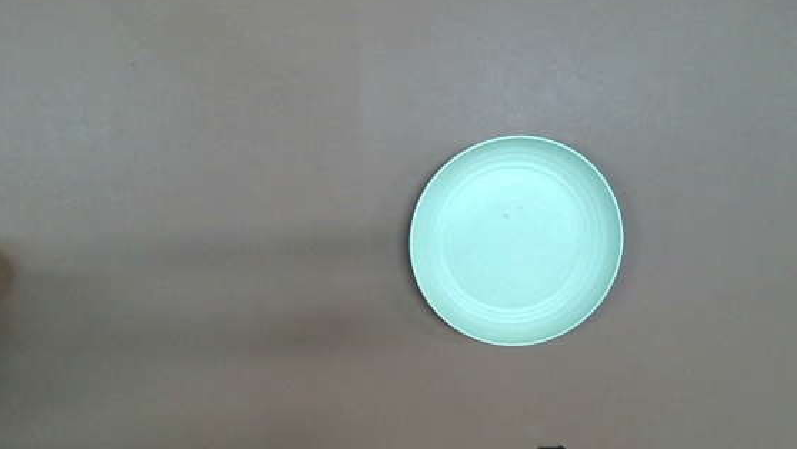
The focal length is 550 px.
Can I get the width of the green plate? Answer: 224 mm
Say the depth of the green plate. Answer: 595 mm
